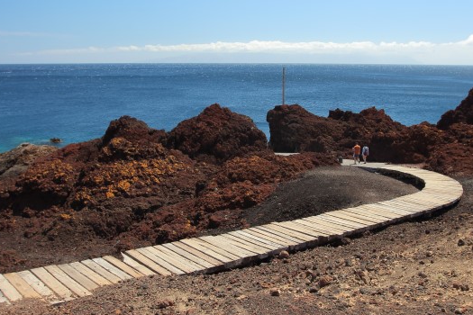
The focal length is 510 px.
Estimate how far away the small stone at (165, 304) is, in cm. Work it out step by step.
Endpoints: (157, 306), (174, 301)
Real size ~ 19.6 cm
Size in pixels = sqrt((174 - 157)**2 + (306 - 301)**2) = 18 px
Distance from the camera = focal length * real size / size in pixels = 510 * 19.6 / 18 = 555.3 cm
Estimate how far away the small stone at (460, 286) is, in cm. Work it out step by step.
Endpoints: (452, 285), (469, 288)
Real size ~ 20.8 cm
Size in pixels = sqrt((469 - 452)**2 + (288 - 285)**2) = 17 px
Distance from the camera = focal length * real size / size in pixels = 510 * 20.8 / 17 = 624.0 cm
